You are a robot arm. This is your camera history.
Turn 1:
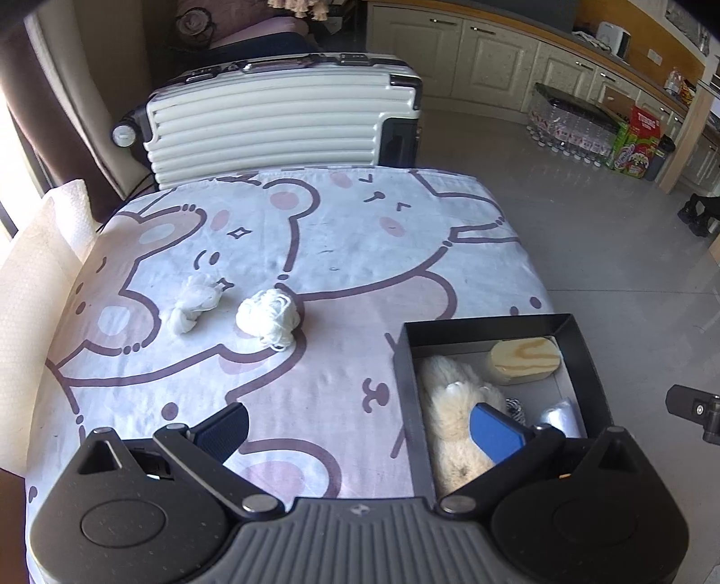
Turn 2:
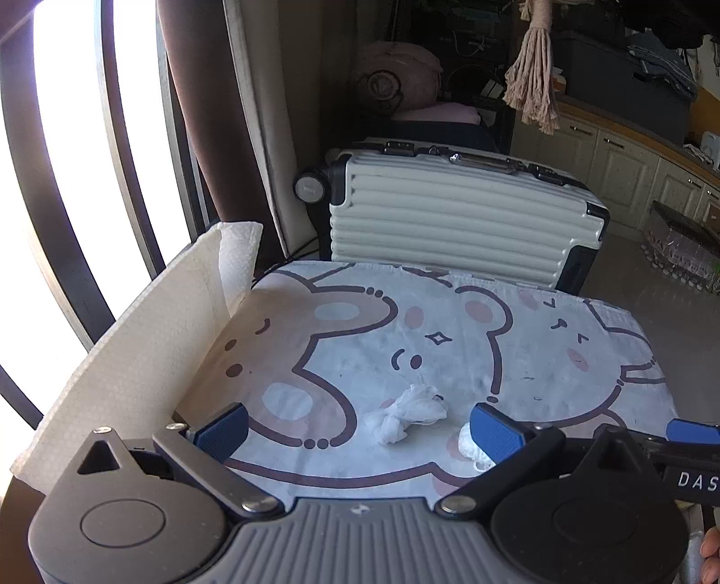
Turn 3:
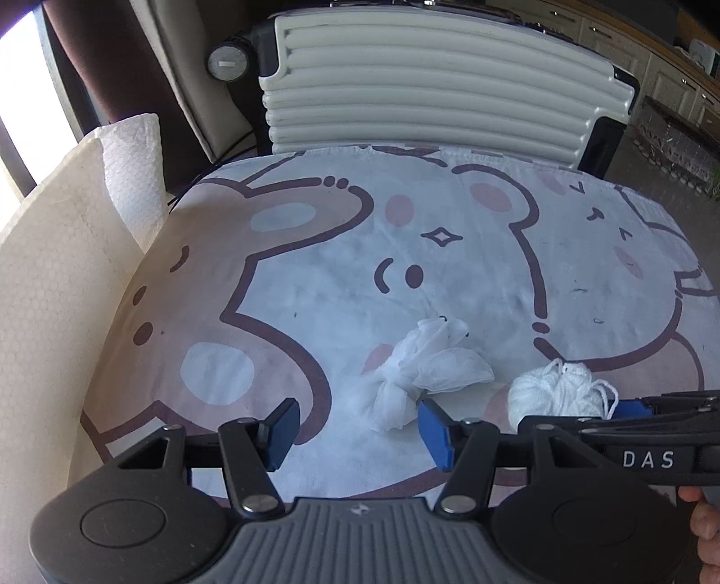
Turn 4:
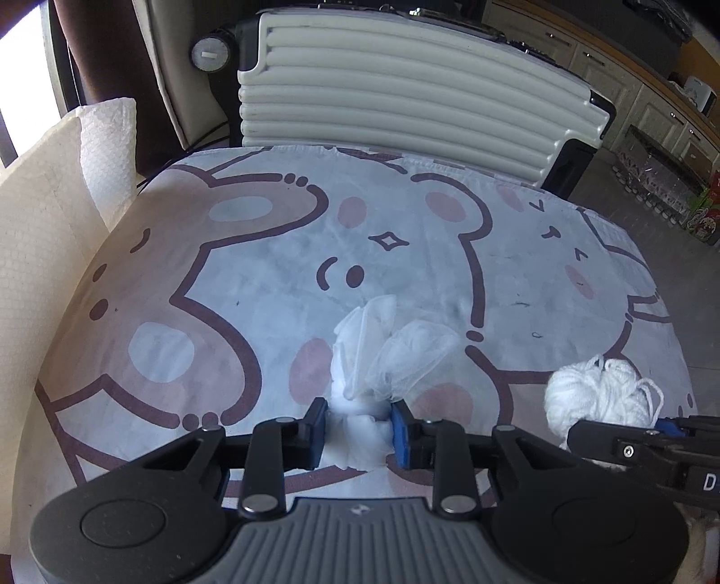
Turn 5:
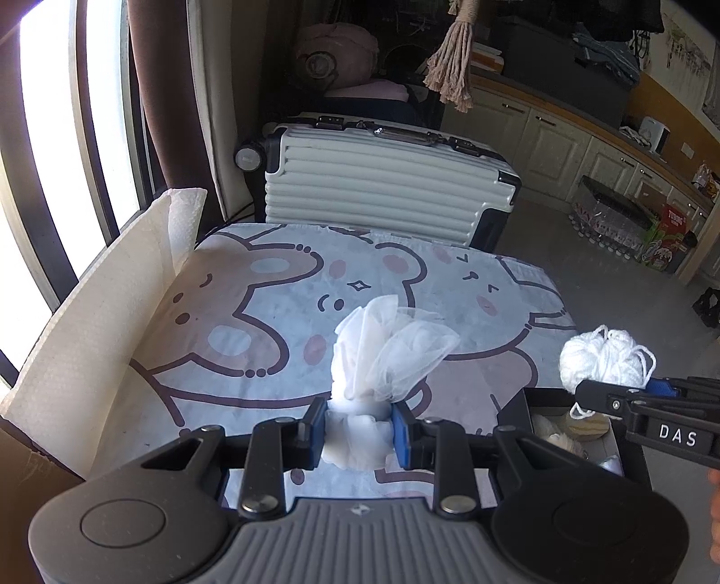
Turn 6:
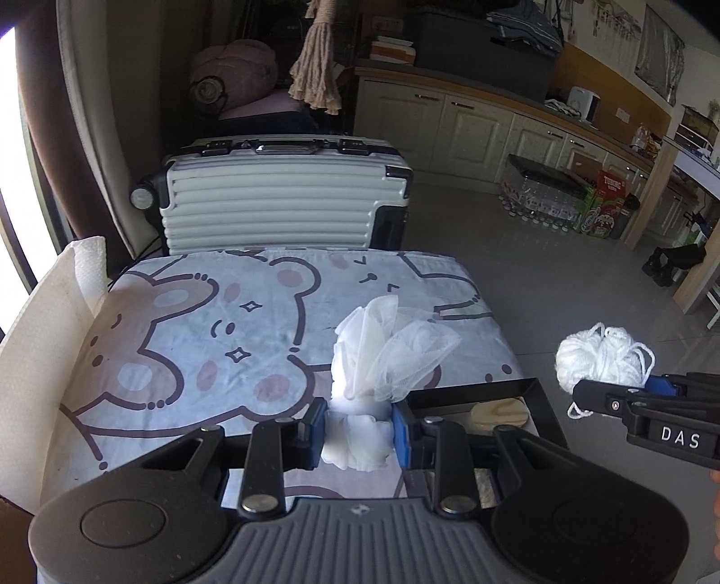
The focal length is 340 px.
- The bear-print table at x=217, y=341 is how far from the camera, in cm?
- It's 47.1 centimeters away.
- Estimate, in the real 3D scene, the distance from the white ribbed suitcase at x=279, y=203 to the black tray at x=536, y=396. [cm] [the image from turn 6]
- About 53.2 centimeters, straight-line.
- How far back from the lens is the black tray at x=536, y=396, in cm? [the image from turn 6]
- That's 40.6 centimeters.
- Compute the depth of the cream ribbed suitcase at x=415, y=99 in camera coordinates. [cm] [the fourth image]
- 32.1 centimeters or so.
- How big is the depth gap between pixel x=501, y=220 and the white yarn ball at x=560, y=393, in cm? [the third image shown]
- Pixel x=501, y=220 is farther by 13.4 centimeters.
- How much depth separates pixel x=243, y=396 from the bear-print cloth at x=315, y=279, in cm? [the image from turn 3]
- Roughly 5.0 centimeters farther from the camera.
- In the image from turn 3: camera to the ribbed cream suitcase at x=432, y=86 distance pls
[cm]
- Its depth is about 29.8 centimeters.
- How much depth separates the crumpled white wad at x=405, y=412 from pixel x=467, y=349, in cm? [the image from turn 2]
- Roughly 11.3 centimeters farther from the camera.
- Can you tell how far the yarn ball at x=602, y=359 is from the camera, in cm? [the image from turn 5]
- Roughly 17.4 centimeters.
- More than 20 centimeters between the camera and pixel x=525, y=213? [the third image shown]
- yes
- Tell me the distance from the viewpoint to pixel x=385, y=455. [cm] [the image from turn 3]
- I'd estimate 19.3 centimeters.
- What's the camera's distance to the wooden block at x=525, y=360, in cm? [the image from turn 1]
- 33.2 centimeters.
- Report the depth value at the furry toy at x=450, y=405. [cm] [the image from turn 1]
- That's 25.2 centimeters.
